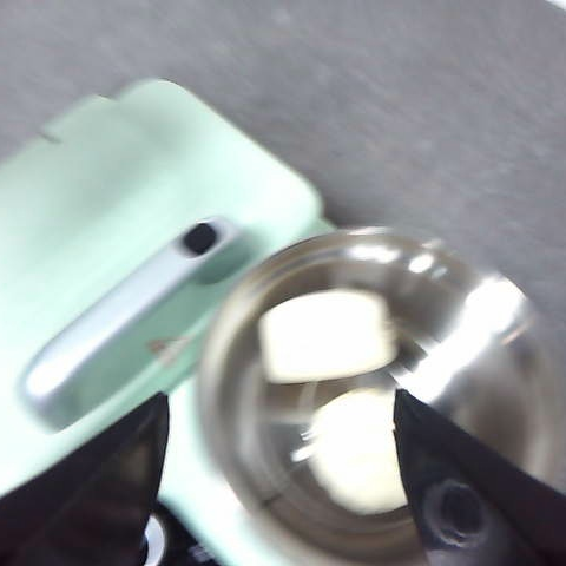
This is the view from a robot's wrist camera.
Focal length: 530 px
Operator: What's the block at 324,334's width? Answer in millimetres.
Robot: 42 mm.
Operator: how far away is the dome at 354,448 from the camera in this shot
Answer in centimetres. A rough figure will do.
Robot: 23 cm.
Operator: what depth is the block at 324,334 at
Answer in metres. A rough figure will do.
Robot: 0.25 m.
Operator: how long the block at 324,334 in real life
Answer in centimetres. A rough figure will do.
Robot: 7 cm.
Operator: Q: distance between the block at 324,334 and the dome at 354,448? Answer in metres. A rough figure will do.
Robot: 0.05 m.
